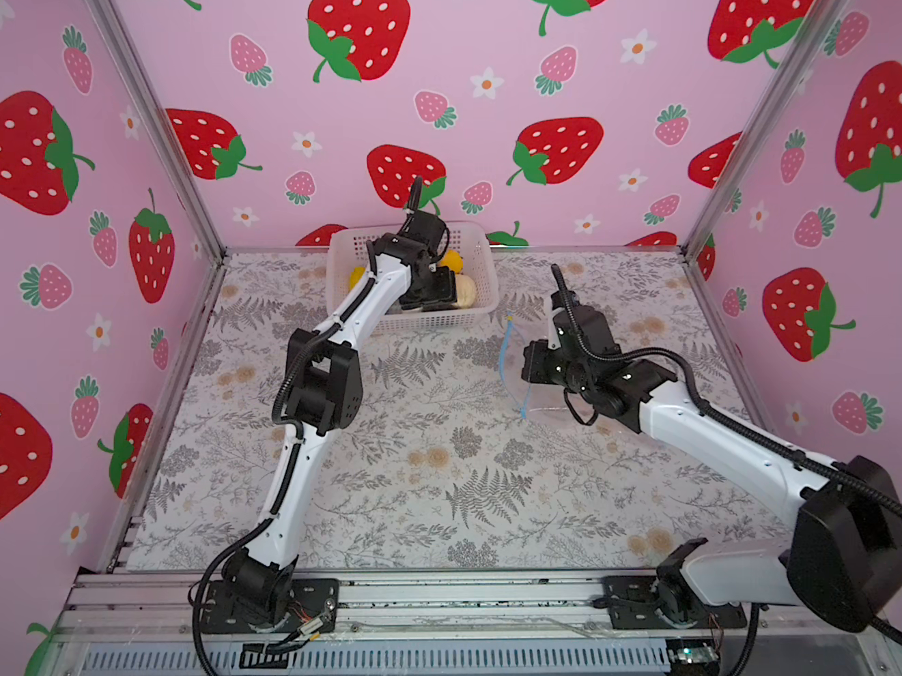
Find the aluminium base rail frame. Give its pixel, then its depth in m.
(115, 623), 0.744 m
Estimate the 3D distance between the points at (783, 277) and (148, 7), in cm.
124.1
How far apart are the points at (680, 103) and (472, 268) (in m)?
0.54
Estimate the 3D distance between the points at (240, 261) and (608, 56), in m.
0.92
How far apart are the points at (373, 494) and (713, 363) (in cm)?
74.0
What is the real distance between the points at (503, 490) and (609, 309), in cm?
48.6
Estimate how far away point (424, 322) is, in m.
1.04
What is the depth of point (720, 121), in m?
1.02
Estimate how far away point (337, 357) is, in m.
0.63
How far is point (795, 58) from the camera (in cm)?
89.1
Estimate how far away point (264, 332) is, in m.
1.08
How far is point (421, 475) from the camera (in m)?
0.89
